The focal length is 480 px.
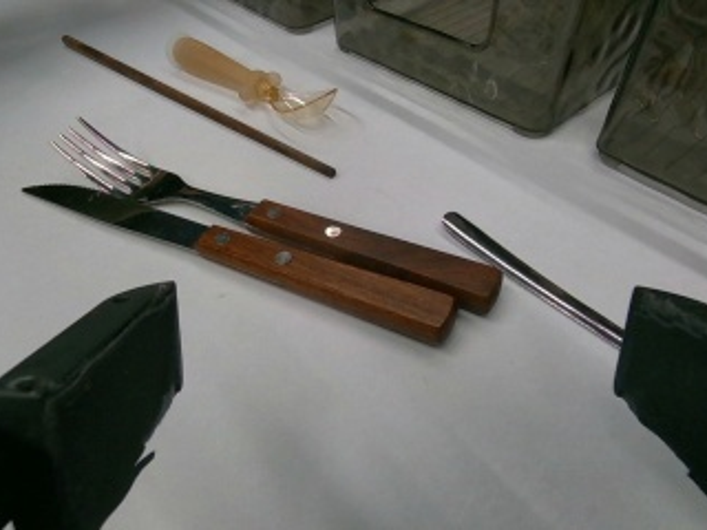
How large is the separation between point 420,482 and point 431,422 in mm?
17

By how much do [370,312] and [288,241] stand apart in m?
0.046

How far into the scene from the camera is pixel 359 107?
24.8cm

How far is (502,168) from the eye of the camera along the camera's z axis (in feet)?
0.684

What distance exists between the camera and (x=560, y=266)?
171mm

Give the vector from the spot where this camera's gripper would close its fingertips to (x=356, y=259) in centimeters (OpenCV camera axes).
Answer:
(-0.7, -0.8, 5.7)

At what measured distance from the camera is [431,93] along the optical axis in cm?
25.2

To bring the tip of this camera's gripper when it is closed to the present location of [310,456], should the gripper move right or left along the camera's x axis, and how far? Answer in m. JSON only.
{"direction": "left", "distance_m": 0.020}

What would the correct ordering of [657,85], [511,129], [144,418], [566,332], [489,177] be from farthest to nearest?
[511,129] > [489,177] > [657,85] > [566,332] > [144,418]

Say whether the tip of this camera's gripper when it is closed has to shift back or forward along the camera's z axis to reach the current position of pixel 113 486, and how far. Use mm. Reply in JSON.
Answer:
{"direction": "back", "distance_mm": 47}

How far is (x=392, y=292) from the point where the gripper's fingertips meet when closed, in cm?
4.3

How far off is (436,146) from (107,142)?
16.7 centimetres

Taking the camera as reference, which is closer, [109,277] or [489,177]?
[109,277]

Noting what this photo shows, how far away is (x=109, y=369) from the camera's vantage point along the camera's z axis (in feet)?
0.206

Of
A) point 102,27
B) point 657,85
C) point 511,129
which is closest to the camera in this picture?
point 657,85

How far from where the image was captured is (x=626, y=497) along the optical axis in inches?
4.74

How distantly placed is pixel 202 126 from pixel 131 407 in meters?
0.207

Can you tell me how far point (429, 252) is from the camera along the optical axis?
0.165 meters

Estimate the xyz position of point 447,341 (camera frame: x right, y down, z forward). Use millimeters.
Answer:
(30, 24, 154)

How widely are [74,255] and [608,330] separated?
0.198 meters

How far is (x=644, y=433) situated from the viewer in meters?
0.130

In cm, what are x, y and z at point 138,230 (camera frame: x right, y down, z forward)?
(-8.7, -1.4, 19.2)

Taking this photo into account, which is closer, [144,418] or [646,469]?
[144,418]

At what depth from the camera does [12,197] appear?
220 millimetres

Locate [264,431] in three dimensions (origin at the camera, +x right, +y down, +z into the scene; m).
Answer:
(-0.026, 0.048, 0.138)

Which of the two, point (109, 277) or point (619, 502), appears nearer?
point (619, 502)

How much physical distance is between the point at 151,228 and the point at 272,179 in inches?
2.19
